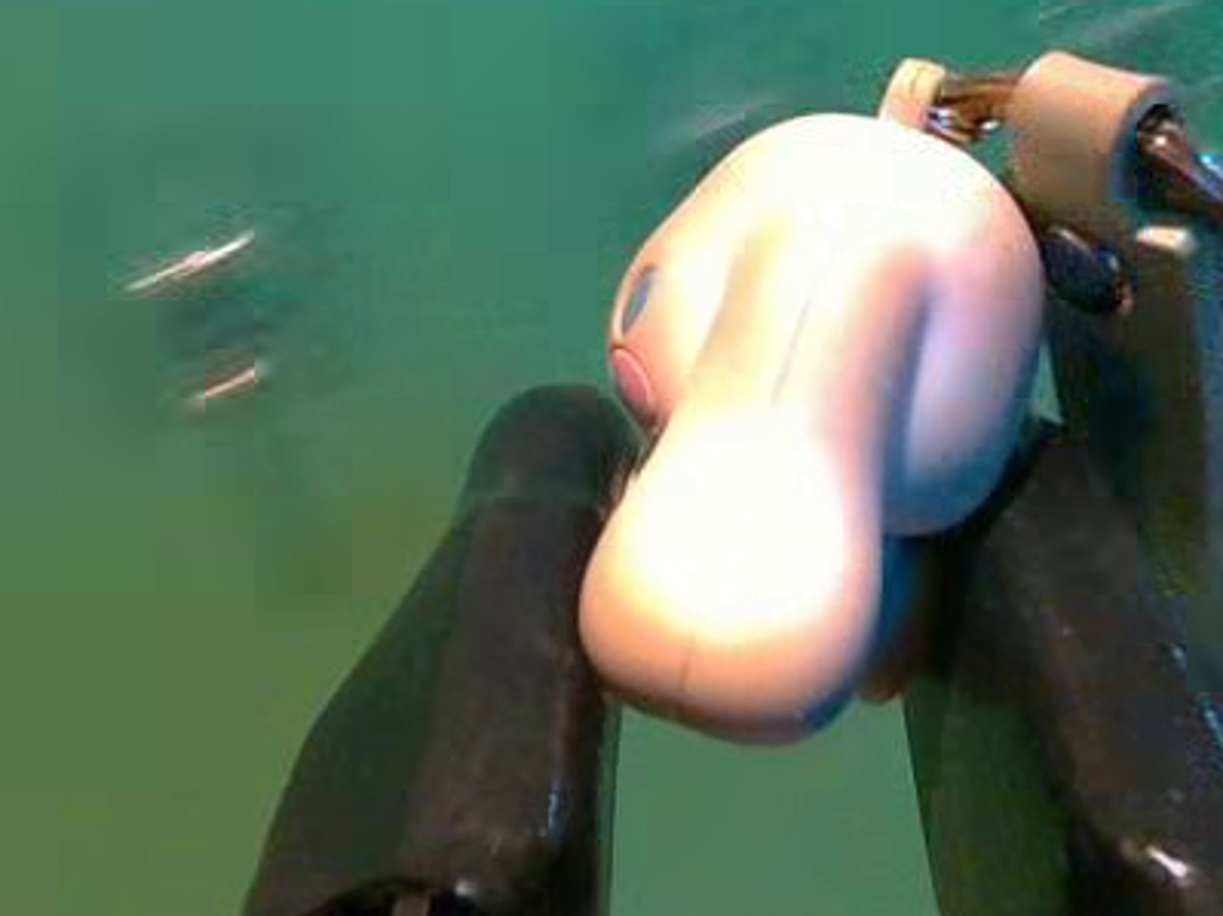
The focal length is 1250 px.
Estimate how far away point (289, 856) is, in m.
0.06
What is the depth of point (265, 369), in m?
0.27
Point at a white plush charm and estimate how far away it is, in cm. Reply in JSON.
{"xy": [826, 320], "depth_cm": 7.3}
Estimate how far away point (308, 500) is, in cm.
27.7
